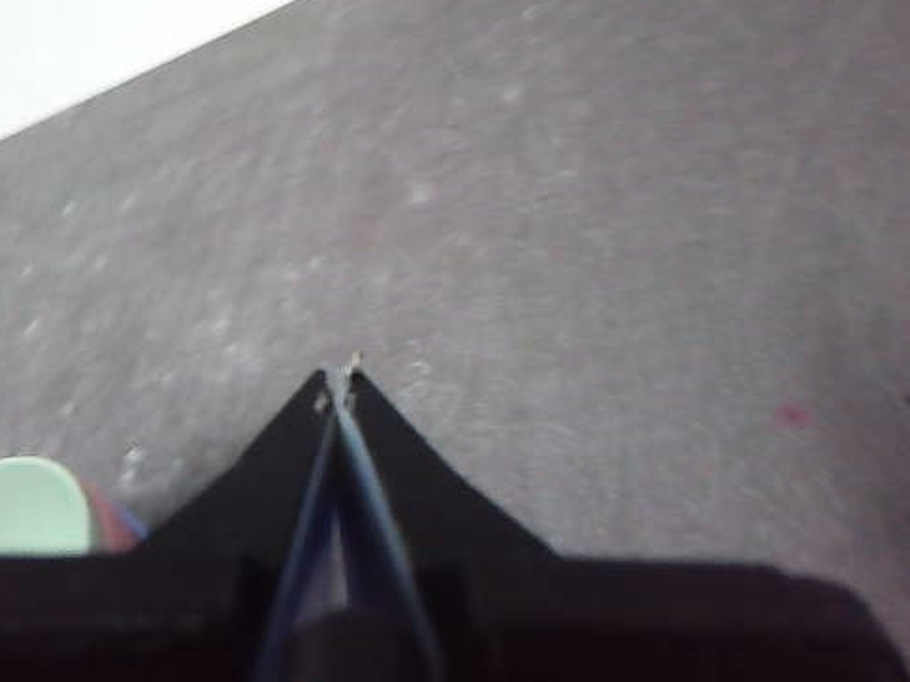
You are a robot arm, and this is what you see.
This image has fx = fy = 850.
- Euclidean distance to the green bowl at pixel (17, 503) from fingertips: 11 inches
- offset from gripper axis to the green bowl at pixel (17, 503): 5 inches left and 6 inches down
